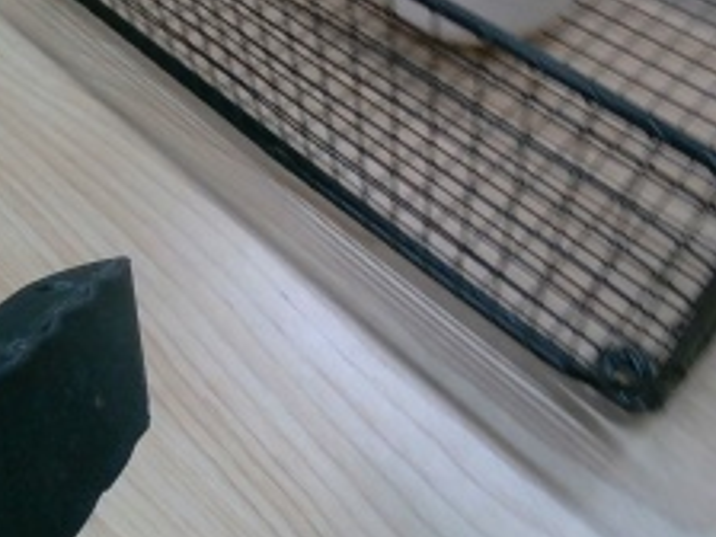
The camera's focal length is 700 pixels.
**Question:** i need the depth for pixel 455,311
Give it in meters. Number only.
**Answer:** 0.217

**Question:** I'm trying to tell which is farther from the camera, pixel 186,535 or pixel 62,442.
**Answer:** pixel 186,535

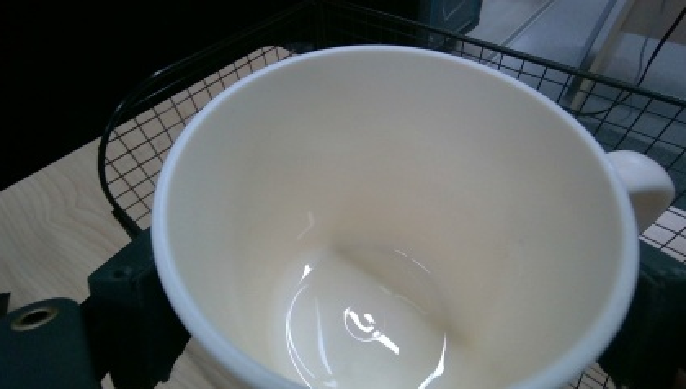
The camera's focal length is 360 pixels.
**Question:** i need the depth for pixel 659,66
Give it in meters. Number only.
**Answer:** 1.419

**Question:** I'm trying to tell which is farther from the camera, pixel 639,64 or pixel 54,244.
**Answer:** pixel 639,64

